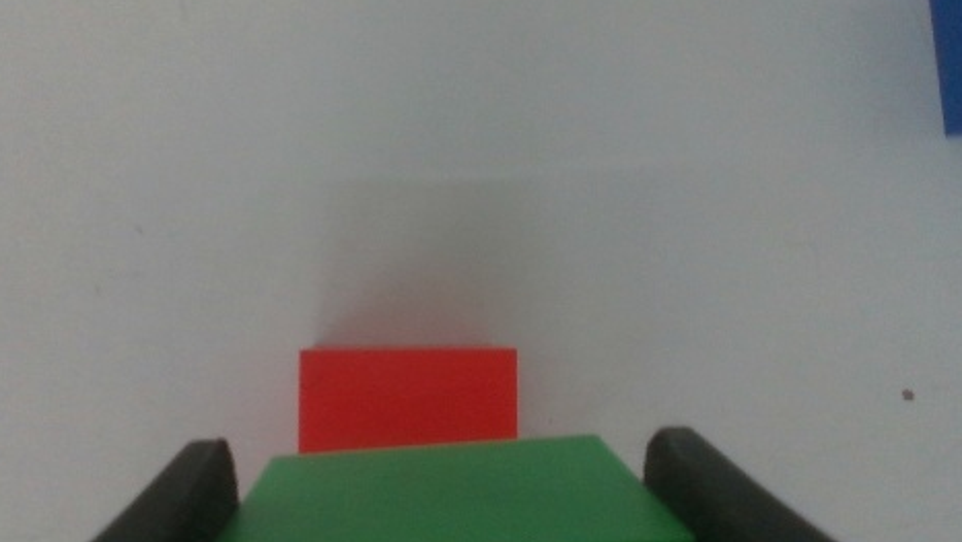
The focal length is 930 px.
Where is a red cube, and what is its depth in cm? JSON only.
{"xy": [384, 396], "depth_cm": 16.7}
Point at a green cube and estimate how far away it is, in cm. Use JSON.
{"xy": [489, 540], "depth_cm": 10.1}
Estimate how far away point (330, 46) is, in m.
0.265
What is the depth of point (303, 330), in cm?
25.7
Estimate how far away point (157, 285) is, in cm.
25.5
